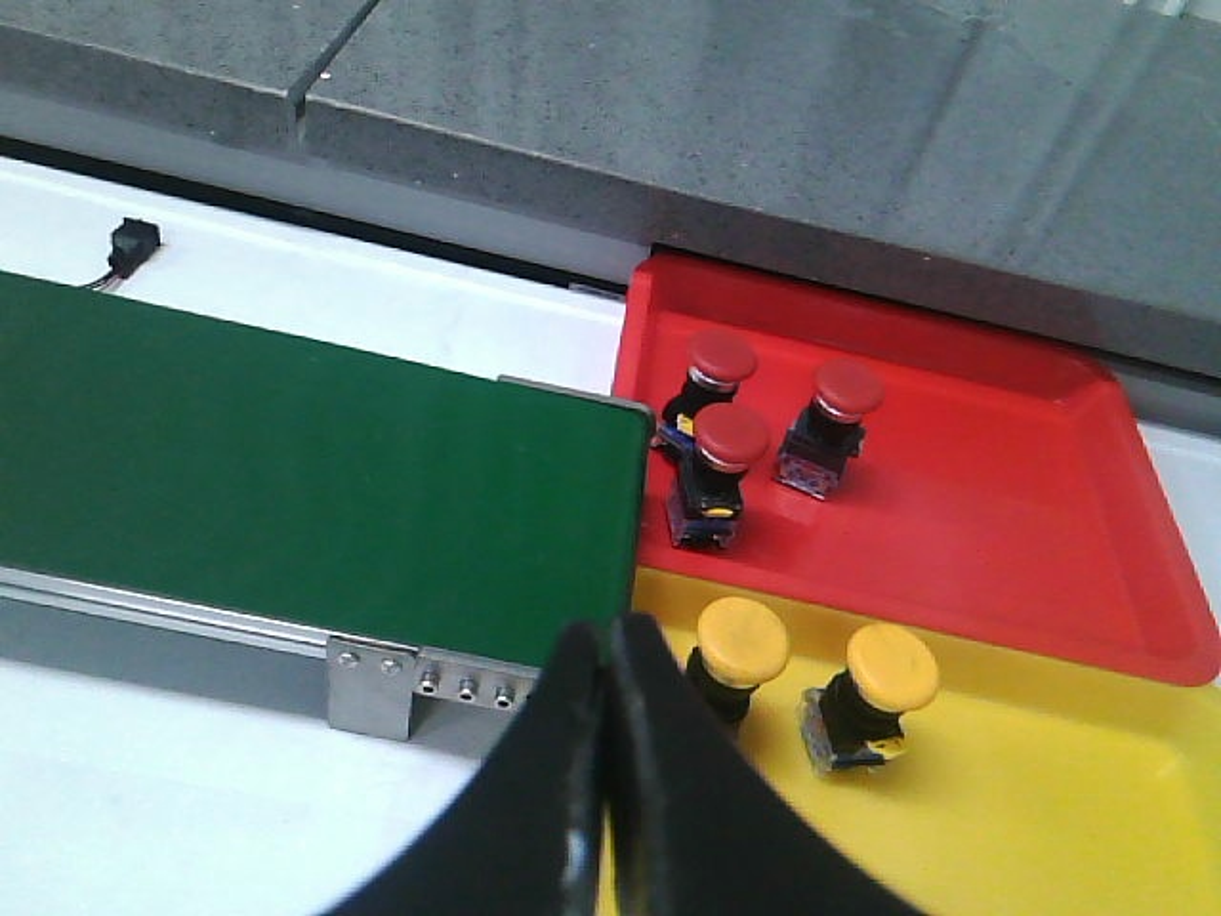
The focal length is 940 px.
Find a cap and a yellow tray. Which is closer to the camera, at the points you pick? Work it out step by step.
Cap: at (739, 630), depth ≈ 37.3 cm
Yellow tray: at (1054, 787), depth ≈ 43.6 cm
Compare the depths: 37.3 < 43.6
Closer to the camera: cap
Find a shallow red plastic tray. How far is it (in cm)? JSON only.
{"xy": [998, 516], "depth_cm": 55.3}
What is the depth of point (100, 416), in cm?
39.2
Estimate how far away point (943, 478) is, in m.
0.567
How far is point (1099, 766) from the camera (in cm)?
44.8
